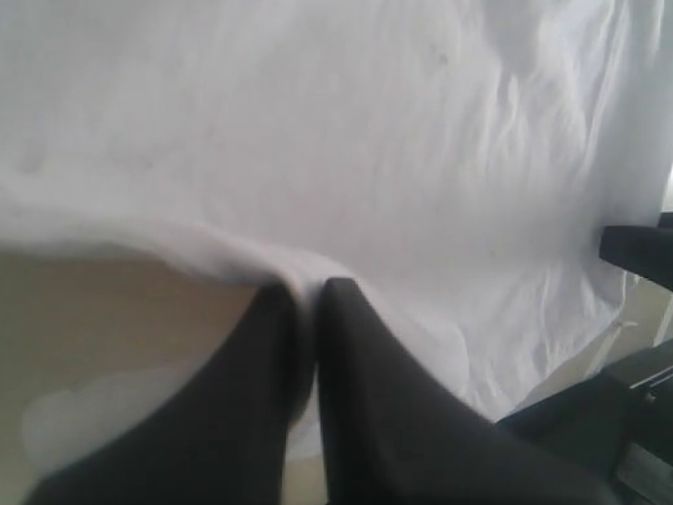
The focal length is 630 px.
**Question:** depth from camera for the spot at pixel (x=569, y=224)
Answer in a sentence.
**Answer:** Measured from the camera, the spot at pixel (x=569, y=224) is 377 millimetres away.

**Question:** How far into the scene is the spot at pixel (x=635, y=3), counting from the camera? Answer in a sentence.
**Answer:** The spot at pixel (x=635, y=3) is at a depth of 332 millimetres.

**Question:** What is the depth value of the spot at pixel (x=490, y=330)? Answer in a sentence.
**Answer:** The spot at pixel (x=490, y=330) sits 359 millimetres from the camera.

